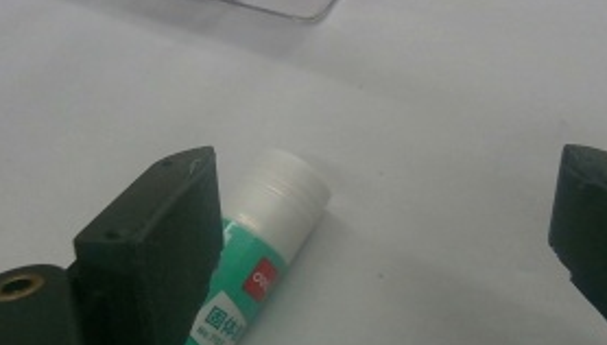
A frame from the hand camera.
The depth at the surface at (129, 263) is 6.9 centimeters.
Along the camera's viewing axis, the surface at (90, 197) is 17.5 centimeters out.
From the camera's viewpoint, the farther of the surface at (5, 287) and the surface at (525, 280) is the surface at (525, 280).
In the comparison between the surface at (311, 20) and the surface at (512, 62), the closer to the camera is the surface at (512, 62).
Relative to the camera, the surface at (289, 1) sits at a depth of 19.9 centimeters.
Going straight from the surface at (525, 280) to the surface at (311, 20) covers 13.4 centimeters.
